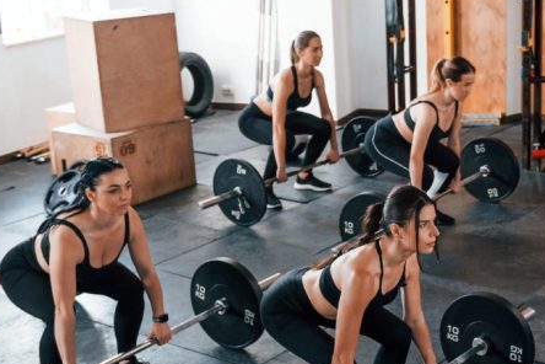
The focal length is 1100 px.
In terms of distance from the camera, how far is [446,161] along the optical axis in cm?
563

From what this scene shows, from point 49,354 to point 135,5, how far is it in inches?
209

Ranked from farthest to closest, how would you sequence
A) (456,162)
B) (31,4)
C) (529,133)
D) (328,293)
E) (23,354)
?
(31,4) > (529,133) > (456,162) > (23,354) > (328,293)

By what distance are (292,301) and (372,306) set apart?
0.25 metres

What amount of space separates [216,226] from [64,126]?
1393mm

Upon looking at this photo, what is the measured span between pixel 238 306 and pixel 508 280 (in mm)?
1475

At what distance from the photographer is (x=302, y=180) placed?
6.88 meters

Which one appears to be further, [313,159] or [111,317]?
[313,159]

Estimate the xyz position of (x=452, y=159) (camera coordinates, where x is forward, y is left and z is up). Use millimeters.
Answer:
(5649, -932, 119)

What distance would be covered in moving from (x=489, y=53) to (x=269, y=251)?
2.93 m

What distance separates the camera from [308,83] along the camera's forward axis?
6.25 meters

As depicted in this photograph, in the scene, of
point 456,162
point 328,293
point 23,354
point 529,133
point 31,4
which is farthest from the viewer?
point 31,4

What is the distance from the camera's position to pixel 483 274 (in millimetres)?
5236

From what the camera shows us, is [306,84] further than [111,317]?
Yes

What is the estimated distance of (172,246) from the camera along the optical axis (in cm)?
597

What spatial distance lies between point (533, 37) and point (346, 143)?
4.42 feet

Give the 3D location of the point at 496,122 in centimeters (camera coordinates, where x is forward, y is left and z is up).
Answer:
(803, -166, 44)

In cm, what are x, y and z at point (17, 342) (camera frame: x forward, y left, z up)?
(486, 109, -69)

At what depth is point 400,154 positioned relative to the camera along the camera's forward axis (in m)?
5.75

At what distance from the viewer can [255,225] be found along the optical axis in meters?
6.23

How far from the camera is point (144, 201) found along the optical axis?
682 cm

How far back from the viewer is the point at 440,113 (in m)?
5.46
